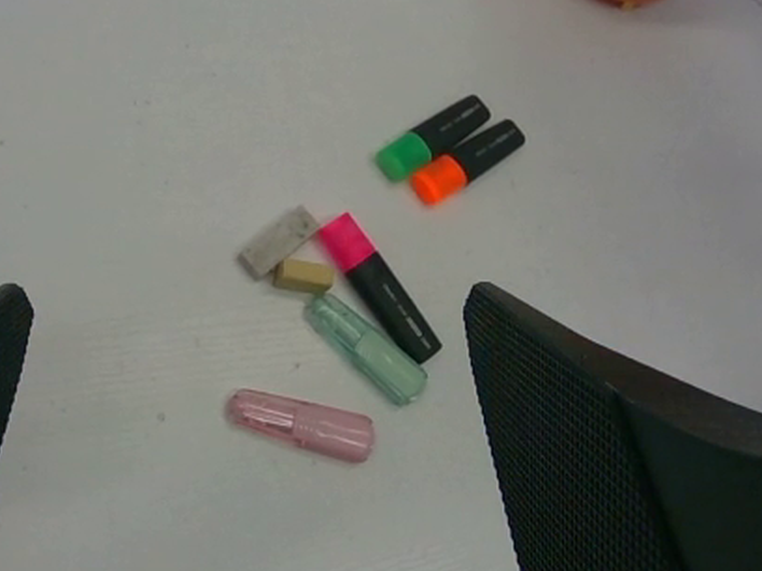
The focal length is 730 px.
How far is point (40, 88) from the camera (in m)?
0.460
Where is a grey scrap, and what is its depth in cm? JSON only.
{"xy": [279, 239], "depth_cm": 45.3}
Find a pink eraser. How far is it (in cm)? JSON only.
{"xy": [301, 426], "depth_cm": 40.9}
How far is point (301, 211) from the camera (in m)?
0.465
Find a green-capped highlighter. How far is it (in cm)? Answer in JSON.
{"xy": [432, 137], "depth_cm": 51.2}
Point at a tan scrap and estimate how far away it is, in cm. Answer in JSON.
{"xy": [305, 277], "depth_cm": 43.8}
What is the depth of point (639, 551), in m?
0.079
